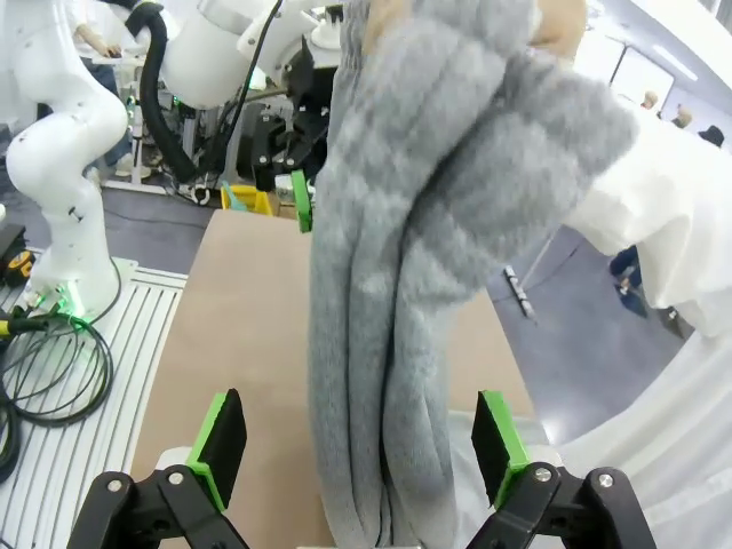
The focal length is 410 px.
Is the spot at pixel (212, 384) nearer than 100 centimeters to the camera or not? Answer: yes
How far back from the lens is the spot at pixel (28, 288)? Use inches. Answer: 24.5
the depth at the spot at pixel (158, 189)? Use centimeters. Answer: 234.7
